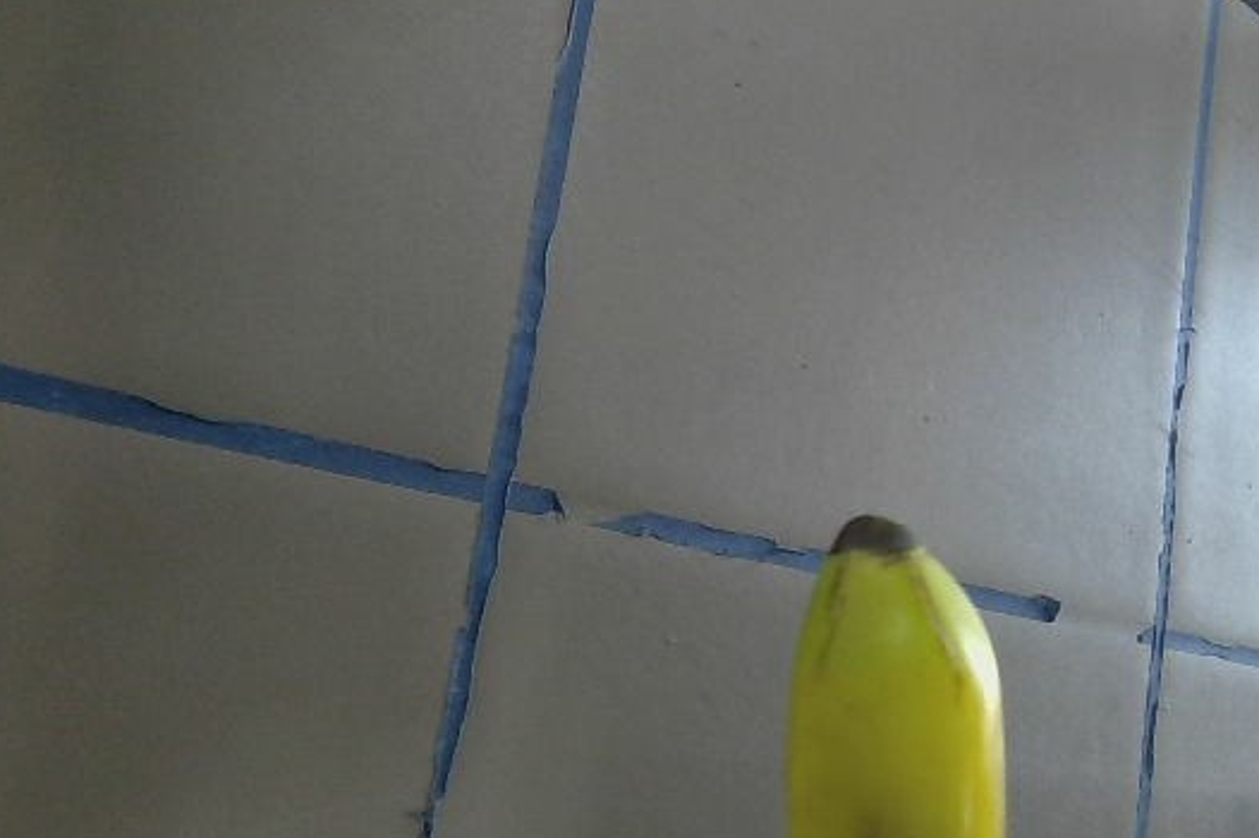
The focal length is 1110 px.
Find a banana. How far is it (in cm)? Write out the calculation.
Location: (896, 748)
Edge pixels: (788, 778), (1004, 778)
Apparent size = 1004 − 788 = 216 px
Actual size ≈ 2.7 cm
Depth = focal length × actual size ÷ apparent size = 1110 × 2.7 ÷ 216 = 13.9 cm
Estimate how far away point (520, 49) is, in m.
0.401
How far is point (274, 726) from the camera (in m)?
0.340
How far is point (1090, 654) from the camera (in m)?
0.572
